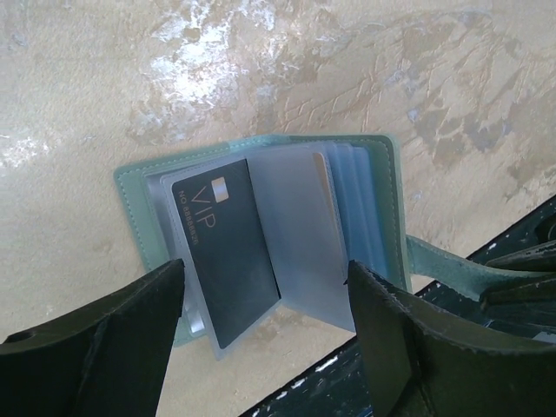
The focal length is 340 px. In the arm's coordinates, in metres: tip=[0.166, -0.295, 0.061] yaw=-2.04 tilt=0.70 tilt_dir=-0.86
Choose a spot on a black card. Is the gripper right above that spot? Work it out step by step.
Black card: pixel (228, 255)
Spot straight below the gripper: (248, 246)
Offset right in the picture: about -0.011 m
Offset up in the picture: about -0.002 m
Picture right, in the arm's axes = (cos(yaw), sin(yaw)) = (cos(-2.04), sin(-2.04)) = (-0.452, -0.892)
Picture up, in the arm's axes = (-sin(yaw), cos(yaw)) = (0.892, -0.452)
Move = offset right * picture right + offset up * picture up = -0.011 * (-0.452, -0.892) + (-0.002) * (0.892, -0.452) = (0.003, 0.011) m
Target = tip + move = (0.166, -0.295) + (0.003, 0.011) = (0.169, -0.284) m
Length of the move = sqrt(0.003^2 + 0.011^2) = 0.011 m
Lined up (within 0.02 m)? 0.011 < 0.02, so yes
